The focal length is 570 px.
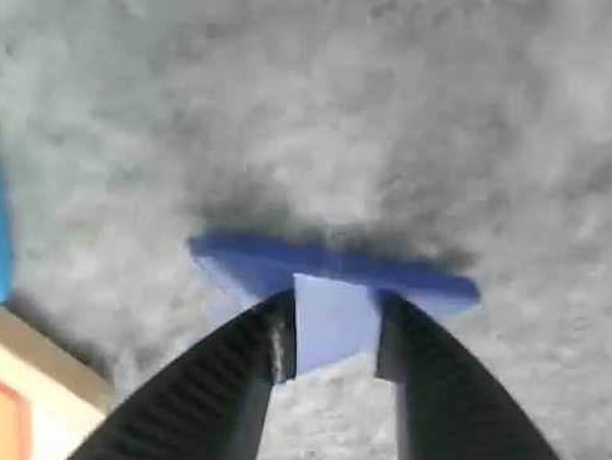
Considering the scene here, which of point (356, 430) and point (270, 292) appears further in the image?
point (356, 430)

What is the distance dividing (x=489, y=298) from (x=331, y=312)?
4.3cm

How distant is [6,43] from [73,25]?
0.011 metres

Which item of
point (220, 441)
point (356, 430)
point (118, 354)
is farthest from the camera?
point (356, 430)

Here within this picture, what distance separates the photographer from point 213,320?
5.43 inches

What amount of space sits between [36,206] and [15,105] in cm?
2.2

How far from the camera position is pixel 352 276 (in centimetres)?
12.0

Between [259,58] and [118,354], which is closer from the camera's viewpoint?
[259,58]

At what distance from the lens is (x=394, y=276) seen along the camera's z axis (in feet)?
0.408

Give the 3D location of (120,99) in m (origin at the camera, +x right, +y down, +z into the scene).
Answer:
(-0.032, -0.023, 0.100)

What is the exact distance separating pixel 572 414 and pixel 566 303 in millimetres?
52

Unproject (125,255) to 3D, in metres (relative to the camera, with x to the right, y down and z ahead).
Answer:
(-0.039, 0.005, 0.123)

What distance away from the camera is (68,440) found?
0.158 meters

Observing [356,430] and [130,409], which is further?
[356,430]

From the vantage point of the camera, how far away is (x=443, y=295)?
12.6cm

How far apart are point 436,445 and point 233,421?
0.032 meters

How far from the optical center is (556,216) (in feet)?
0.406

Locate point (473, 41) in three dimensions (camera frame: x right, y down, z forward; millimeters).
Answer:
(29, -33, 98)

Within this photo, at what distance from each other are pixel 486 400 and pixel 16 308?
4.02 inches

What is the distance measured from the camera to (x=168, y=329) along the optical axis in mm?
139

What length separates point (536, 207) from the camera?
122 mm

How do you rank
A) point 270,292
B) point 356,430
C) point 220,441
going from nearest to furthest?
point 220,441, point 270,292, point 356,430

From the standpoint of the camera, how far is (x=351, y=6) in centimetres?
9.2
